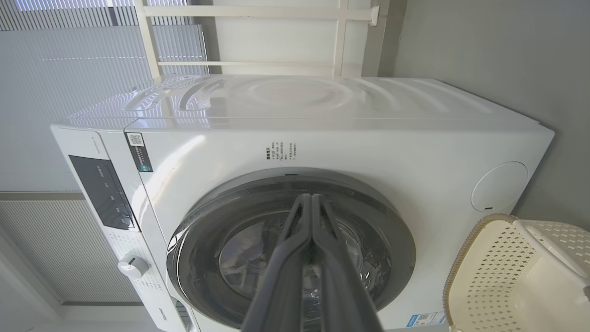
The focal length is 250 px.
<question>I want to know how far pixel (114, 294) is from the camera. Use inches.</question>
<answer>68.5 inches</answer>
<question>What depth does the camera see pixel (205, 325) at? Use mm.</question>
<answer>605 millimetres</answer>
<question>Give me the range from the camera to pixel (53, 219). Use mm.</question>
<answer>1393 millimetres</answer>
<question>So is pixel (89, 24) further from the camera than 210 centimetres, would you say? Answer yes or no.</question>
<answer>No</answer>
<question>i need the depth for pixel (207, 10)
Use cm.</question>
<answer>91.5 centimetres</answer>
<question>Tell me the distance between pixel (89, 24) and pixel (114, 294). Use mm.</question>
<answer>1715 millimetres</answer>
